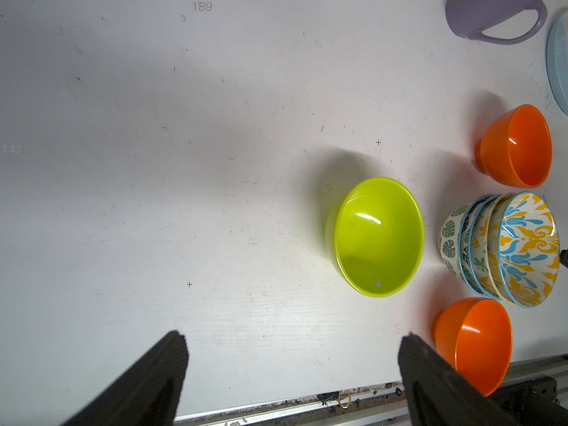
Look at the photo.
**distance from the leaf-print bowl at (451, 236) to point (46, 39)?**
43.9 centimeters.

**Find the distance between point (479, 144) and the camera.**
35.5 centimeters.

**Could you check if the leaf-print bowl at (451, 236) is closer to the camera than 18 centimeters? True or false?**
False.

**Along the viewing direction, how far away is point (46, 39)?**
19.7 centimeters.

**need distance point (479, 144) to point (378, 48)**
21.5 centimeters.

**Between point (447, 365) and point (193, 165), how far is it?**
22.6 centimeters.

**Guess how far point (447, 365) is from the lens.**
7.5 centimeters.

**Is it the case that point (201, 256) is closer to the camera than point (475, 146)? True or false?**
True.

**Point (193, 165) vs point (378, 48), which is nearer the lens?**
Point (193, 165).

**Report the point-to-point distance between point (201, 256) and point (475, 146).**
42.7 centimeters.

